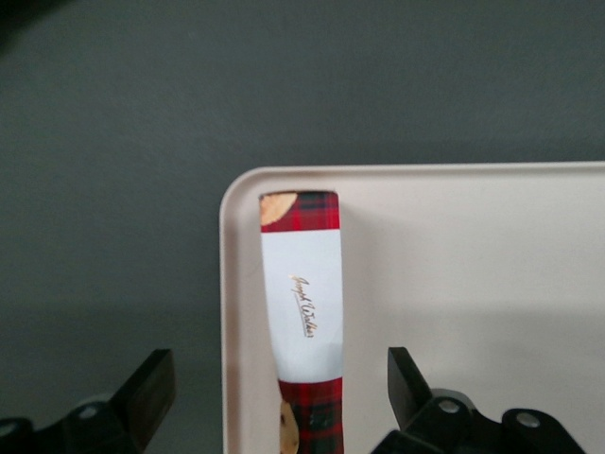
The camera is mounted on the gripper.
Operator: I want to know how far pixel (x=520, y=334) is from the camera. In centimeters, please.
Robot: Approximately 25 cm.
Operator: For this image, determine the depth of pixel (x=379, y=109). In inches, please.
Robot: Approximately 10 in.
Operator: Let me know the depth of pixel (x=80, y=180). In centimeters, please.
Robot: Approximately 28 cm.
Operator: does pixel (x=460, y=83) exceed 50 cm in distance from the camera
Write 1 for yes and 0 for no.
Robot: 0
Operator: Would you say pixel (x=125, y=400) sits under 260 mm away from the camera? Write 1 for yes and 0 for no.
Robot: 1
